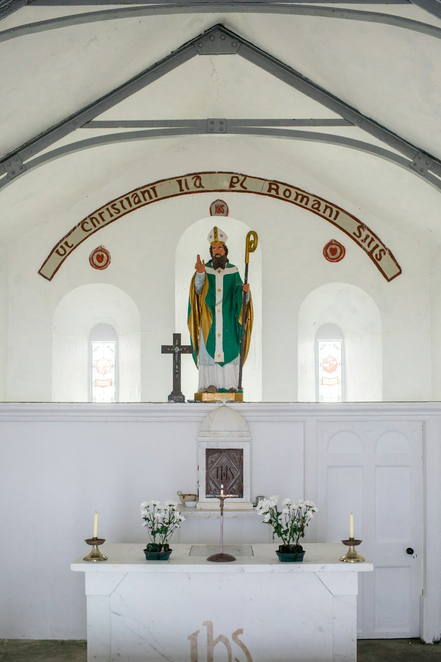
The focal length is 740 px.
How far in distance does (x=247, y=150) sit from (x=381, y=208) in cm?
187

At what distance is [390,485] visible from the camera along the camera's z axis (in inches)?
259

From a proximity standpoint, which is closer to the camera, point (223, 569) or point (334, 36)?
point (223, 569)

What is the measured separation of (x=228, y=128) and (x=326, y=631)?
4.78 metres

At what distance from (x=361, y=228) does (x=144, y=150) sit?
2.87m

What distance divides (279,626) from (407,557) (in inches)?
65.9

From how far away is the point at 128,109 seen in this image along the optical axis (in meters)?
8.03

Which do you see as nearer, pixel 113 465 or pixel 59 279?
pixel 113 465

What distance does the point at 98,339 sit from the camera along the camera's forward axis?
1053cm

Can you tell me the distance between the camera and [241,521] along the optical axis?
638cm

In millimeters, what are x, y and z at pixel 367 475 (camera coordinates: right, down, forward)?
(1302, 1283, 6570)

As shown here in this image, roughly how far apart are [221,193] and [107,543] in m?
5.00

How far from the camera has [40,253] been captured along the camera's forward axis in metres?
9.34

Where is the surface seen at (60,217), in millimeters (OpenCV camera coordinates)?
(-2024, -1428, 9367)

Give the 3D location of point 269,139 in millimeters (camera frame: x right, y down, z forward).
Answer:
(613, -2389, 9250)

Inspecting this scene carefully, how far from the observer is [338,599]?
5.37 metres

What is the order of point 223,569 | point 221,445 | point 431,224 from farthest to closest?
point 431,224 → point 221,445 → point 223,569

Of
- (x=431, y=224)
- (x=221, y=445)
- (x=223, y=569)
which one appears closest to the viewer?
(x=223, y=569)

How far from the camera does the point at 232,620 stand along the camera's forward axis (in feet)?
17.8

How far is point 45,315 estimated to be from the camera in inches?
367

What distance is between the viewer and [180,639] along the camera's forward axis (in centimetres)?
540

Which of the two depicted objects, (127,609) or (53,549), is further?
(53,549)

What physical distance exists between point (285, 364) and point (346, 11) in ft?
15.5
